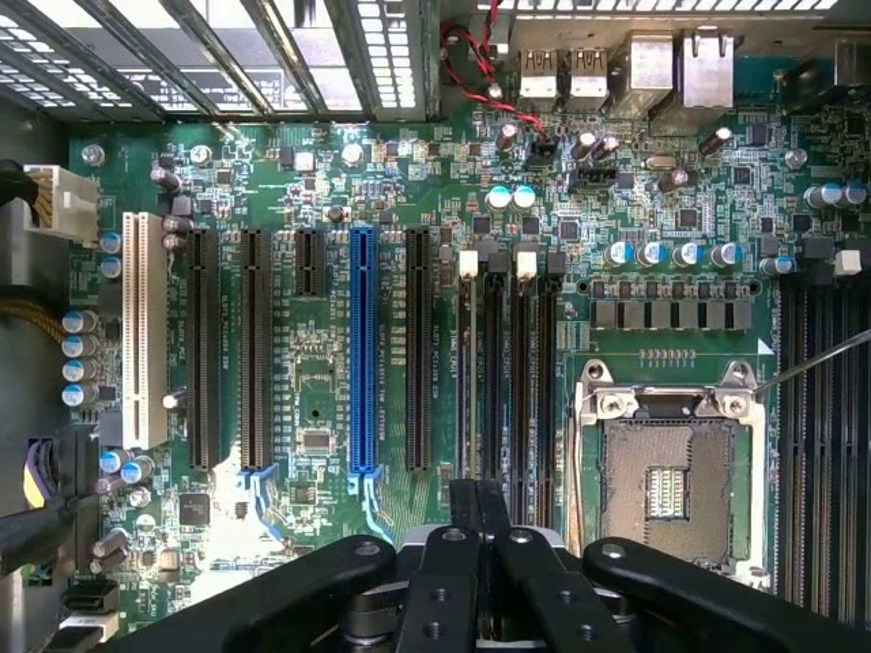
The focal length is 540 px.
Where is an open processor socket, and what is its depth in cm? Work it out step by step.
Position in the image: (667, 476)
Edge pixels: (600, 474), (765, 471)
Size in the image = √((765 - 600)² + (474 - 471)²) = 165 px
Physical size ≈ 6.5 cm
Distance = focal length · physical size / size in the image = 540 · 6.5 / 165 = 21.3 cm
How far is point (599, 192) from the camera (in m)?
0.205
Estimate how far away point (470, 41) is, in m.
0.174
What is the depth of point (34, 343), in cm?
19.5
